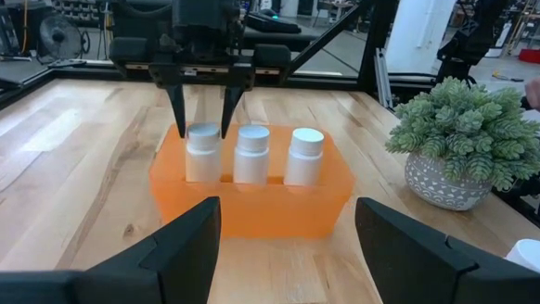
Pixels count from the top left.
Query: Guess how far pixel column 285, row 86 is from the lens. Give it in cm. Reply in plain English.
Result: Measured from the camera, pixel column 285, row 86 is 72.7 centimetres away.
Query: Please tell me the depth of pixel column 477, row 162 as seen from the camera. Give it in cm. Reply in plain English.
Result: The depth of pixel column 477, row 162 is 30.2 centimetres.
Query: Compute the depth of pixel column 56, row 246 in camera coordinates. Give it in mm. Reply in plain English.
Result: The distance between the lens and pixel column 56, row 246 is 272 millimetres.
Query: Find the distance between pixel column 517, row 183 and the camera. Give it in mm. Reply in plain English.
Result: The distance from the camera to pixel column 517, row 183 is 386 millimetres.
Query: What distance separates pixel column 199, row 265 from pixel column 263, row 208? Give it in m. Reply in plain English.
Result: A string stretched from pixel column 199, row 265 to pixel column 263, row 208 would measure 0.203 metres.
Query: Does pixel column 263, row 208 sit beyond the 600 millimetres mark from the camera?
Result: Nope
